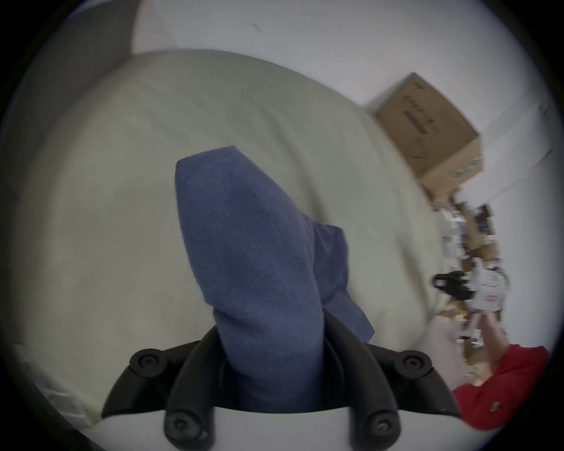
Query: I need to know if the spot at pixel (151, 162) is closer than 400 millimetres to the camera. Write 1 for yes and 0 for no.
Result: 1
Query: Taking 90 millimetres as the threshold, is the spot at pixel (149, 175) beyond it from the camera? Write 1 for yes and 0 for no.
Result: 1
Query: Of the spot at pixel (242, 95) and the spot at pixel (254, 149), which is a longer way from the camera? Reply in plain English.
Result: Comparing how far the spot at pixel (242, 95) and the spot at pixel (254, 149) are from the camera, the farther is the spot at pixel (242, 95).
Query: Please report the distance between the lens and the spot at pixel (251, 102). Reply in plain English.
Result: The depth of the spot at pixel (251, 102) is 343 millimetres.
